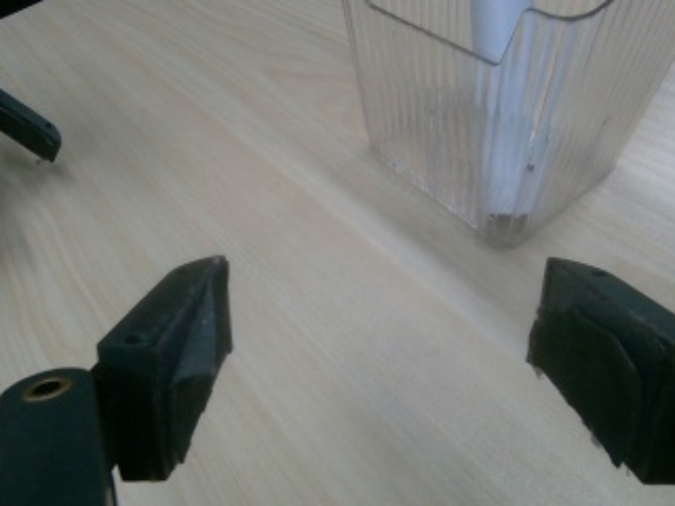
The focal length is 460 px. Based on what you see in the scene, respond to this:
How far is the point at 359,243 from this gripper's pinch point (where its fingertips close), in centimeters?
10.5

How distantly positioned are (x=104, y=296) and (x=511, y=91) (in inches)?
7.79

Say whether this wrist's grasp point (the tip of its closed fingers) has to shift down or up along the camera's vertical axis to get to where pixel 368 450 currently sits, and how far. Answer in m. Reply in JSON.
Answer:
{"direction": "down", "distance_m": 0.064}

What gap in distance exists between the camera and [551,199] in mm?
187

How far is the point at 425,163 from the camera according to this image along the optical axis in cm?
21.1

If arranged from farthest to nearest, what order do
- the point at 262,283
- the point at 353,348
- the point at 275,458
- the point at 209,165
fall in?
the point at 209,165 → the point at 262,283 → the point at 353,348 → the point at 275,458

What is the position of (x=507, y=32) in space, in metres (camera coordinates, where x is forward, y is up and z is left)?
(0.174, 0.084, -0.065)

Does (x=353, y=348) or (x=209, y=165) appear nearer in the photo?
(x=353, y=348)

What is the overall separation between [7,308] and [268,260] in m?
0.133

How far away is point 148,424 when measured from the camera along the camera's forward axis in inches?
2.62

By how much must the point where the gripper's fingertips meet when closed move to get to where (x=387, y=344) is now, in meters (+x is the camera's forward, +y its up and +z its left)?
(0.074, -0.031, -0.010)

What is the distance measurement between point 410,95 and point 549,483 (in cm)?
15.1

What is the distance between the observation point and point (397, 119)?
0.675 ft

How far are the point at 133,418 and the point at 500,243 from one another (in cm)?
17.5

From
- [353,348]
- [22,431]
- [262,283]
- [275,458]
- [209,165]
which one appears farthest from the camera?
[209,165]

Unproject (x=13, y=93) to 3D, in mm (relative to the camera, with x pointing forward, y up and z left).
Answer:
(343, 120, 243)

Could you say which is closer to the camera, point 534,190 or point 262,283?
point 534,190

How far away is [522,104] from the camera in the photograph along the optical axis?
141mm

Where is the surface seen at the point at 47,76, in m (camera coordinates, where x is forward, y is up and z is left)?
(0.351, 0.136, 0.223)

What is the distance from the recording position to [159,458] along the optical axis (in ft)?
0.223

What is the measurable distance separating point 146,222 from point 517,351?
19.3cm

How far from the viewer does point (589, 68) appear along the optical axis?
12.9 centimetres

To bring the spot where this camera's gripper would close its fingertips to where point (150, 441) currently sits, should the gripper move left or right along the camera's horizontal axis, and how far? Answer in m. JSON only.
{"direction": "left", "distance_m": 0.037}

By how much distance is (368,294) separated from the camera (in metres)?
0.201

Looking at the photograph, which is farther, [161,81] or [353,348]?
[161,81]

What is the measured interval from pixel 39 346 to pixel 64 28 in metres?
0.320

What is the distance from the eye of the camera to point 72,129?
0.306 metres
